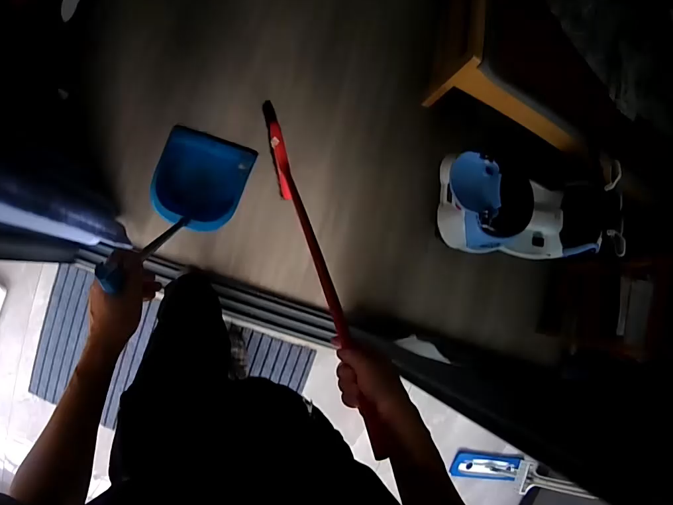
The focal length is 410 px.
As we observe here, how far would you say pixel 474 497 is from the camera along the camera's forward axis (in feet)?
5.43

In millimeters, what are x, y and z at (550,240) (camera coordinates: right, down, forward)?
(906, -61, 1549)

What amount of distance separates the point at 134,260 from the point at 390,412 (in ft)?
1.20

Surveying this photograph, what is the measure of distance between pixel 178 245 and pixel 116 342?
906mm

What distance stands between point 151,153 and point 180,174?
429 mm

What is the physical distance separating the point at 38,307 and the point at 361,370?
4.379 feet

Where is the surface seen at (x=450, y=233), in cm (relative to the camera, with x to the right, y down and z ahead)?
(40.6, -7.0, 140.7)

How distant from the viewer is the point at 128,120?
1.25m

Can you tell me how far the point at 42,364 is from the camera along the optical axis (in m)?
1.19

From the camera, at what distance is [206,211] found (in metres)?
1.02

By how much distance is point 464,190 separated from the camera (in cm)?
125.7

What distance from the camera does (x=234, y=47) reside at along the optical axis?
1.43 meters

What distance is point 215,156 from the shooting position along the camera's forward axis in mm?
1028

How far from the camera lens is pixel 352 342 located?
1.758 ft

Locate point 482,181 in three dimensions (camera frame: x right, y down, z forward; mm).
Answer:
(486, -230, 1269)

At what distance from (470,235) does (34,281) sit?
1595 millimetres

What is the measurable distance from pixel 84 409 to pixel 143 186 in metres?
1.10

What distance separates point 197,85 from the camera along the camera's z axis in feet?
4.52
